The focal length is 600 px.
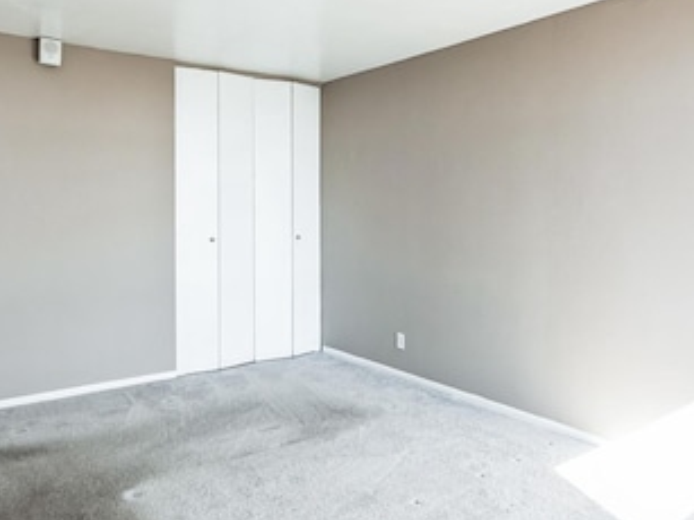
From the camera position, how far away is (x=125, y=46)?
4.06 metres

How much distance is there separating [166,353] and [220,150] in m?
1.66

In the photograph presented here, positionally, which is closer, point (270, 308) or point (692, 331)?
point (692, 331)

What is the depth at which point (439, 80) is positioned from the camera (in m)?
4.25

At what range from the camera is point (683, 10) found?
294 centimetres

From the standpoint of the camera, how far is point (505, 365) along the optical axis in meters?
3.96

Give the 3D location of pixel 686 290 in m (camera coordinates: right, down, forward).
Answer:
(1.66, 0.13, 3.08)

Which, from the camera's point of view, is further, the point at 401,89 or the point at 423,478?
the point at 401,89

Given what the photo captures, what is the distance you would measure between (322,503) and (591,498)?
1.21 m

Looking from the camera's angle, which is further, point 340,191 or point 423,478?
point 340,191

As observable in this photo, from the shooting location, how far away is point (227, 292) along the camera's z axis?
494 cm

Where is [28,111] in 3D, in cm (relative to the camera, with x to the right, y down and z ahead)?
(-214, -100, 382)

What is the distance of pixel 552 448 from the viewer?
135 inches

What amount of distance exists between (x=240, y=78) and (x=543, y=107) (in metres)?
2.49

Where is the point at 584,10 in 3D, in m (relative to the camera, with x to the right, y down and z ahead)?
(1.33, -1.43, 3.34)

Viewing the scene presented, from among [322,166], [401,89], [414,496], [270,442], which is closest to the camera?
[414,496]

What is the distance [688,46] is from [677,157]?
542 millimetres

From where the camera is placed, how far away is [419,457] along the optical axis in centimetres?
332

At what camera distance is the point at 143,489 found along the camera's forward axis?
288 centimetres

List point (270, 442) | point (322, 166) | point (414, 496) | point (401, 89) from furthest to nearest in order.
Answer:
point (322, 166)
point (401, 89)
point (270, 442)
point (414, 496)

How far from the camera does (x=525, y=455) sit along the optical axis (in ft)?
11.0

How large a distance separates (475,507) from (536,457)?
67 cm

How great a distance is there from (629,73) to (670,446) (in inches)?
75.4
